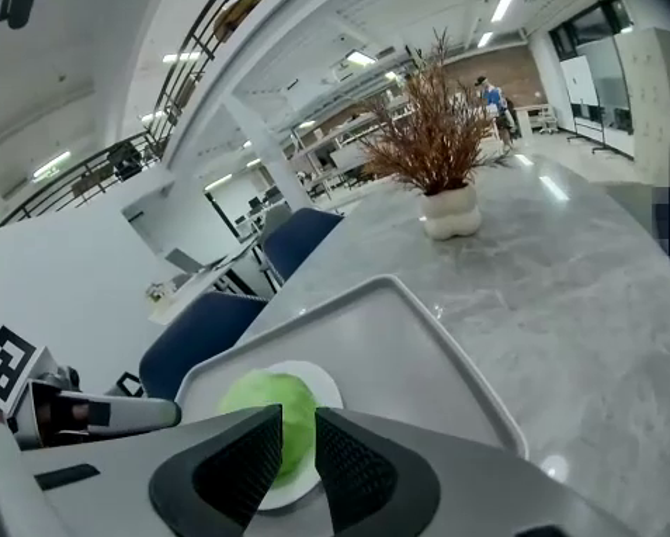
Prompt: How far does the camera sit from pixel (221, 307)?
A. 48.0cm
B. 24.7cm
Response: A

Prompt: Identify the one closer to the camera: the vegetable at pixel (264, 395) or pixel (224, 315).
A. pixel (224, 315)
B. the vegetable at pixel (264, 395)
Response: B

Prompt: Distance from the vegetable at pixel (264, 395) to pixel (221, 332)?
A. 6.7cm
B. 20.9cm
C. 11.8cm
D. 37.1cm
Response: D

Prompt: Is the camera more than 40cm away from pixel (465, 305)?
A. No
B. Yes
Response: A

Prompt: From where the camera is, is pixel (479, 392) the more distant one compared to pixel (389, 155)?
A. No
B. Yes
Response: A

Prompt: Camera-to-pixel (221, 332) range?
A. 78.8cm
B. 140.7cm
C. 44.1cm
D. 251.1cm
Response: C

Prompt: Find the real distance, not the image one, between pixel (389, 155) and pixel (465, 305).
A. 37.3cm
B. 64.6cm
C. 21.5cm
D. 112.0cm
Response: C

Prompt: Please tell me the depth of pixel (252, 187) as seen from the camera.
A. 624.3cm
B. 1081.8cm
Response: A

